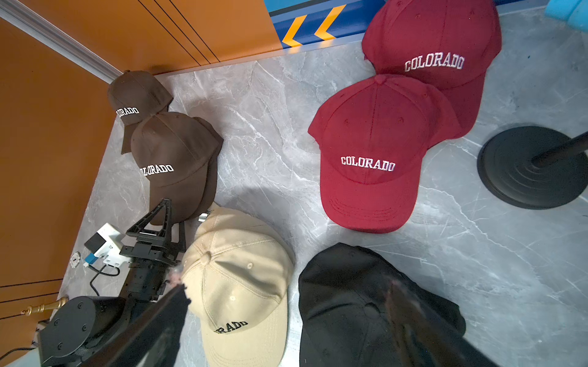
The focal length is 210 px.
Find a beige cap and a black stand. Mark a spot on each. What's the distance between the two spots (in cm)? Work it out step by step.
Beige cap: at (237, 261), depth ≈ 30.3 cm
Black stand: at (531, 162), depth ≈ 28.6 cm
Gap in the image plane ≈ 43.5 cm
Depth gap = 30.3 − 28.6 = 1.7 cm
Total distance = √(gap in the image plane² + depth gap²) = √(43.5² + 1.7²) = 43.5 cm
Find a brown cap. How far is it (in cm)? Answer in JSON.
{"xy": [176, 143], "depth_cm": 43.2}
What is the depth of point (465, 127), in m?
0.334
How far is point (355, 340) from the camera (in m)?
0.235
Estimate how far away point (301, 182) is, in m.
0.416
